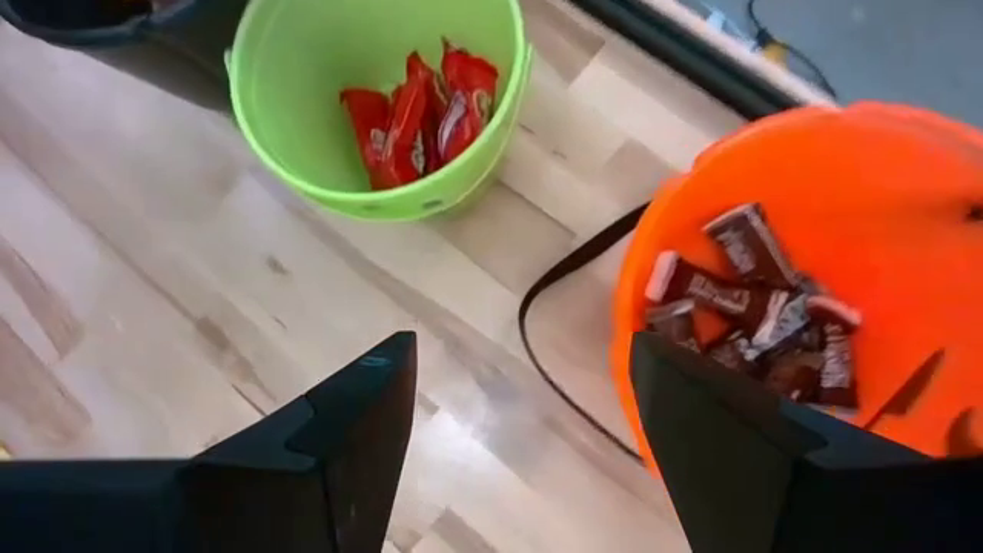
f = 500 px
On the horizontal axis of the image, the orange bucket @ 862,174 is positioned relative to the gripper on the right.
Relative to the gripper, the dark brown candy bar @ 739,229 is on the right.
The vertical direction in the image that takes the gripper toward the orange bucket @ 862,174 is up.
